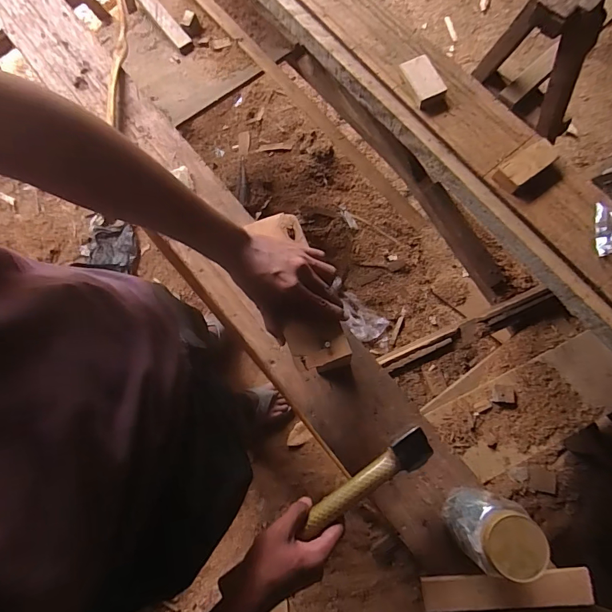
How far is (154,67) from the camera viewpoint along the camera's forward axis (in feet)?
3.899

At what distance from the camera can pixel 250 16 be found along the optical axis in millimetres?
1195

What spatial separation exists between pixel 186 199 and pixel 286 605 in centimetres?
120.5

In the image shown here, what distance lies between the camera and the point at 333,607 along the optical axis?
1.154m

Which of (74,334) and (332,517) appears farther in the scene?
(332,517)

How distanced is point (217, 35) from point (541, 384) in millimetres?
1225

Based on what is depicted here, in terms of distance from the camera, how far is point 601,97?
1.422 m

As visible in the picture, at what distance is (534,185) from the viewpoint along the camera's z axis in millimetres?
698

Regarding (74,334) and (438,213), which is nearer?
(74,334)

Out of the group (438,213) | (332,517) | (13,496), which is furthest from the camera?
(438,213)

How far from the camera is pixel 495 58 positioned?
43.23 inches

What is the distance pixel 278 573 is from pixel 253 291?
0.318 metres

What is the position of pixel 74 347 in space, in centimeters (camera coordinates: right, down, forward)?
(-16.5, 2.9, 29.4)

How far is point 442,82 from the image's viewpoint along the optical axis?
0.753m

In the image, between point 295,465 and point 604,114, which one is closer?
point 295,465

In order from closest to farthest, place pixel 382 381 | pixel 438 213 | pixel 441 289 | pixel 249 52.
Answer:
pixel 382 381 → pixel 438 213 → pixel 249 52 → pixel 441 289

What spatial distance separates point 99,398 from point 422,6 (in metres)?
1.921

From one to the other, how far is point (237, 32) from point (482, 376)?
1.128 m

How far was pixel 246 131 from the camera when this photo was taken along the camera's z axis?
159.2 cm

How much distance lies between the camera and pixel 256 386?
1323mm

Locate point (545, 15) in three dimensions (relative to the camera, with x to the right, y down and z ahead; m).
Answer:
(0.511, -0.619, 0.882)

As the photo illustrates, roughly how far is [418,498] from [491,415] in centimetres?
34.0

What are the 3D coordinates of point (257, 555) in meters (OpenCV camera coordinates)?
(-0.055, 0.278, 0.461)
